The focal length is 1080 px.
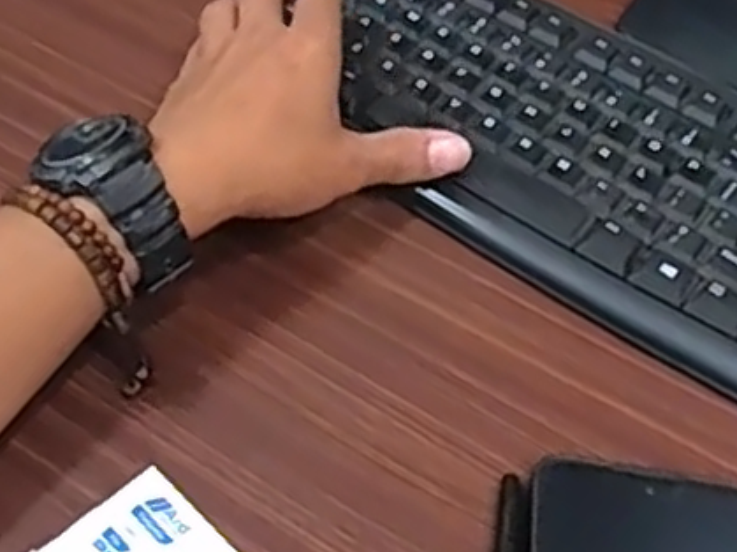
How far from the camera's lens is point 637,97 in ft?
1.668

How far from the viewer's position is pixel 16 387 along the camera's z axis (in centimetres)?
35.0

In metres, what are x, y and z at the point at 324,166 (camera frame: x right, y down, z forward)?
(-0.018, -0.043, 0.417)

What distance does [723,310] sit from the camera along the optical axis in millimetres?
433

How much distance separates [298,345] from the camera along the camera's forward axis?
0.421m

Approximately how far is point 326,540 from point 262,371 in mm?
71

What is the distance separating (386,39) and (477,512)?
240 mm

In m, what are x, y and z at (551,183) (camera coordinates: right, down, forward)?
(0.077, -0.040, 0.468)

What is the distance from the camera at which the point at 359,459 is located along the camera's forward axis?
391mm

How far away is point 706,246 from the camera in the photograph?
453 mm

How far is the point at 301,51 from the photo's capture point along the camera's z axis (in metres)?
0.427

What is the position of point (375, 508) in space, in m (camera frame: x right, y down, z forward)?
(0.001, 0.081, 0.381)

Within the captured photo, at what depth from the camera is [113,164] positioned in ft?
1.180

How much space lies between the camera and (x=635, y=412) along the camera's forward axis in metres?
0.420
